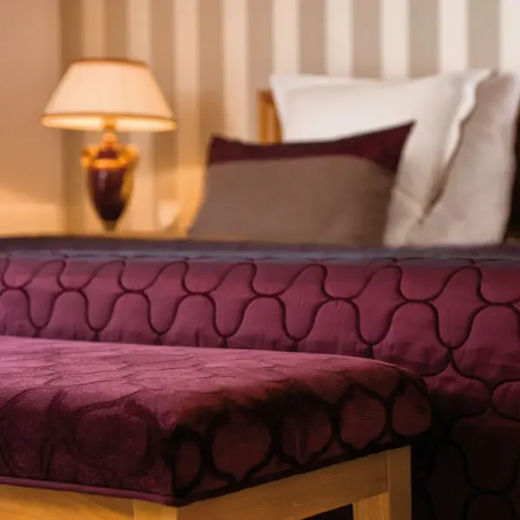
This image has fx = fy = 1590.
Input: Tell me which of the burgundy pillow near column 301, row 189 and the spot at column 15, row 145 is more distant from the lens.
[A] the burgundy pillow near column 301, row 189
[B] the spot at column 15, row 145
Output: B
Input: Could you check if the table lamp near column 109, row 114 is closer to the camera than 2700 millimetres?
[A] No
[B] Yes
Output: A
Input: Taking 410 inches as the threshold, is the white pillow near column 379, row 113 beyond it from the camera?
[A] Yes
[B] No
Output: B
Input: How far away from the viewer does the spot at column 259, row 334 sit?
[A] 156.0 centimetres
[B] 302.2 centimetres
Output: B
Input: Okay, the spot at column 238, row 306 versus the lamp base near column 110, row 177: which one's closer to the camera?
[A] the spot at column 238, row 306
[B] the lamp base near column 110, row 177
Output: A
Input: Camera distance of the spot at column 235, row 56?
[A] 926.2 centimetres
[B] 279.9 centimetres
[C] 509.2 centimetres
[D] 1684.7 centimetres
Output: C
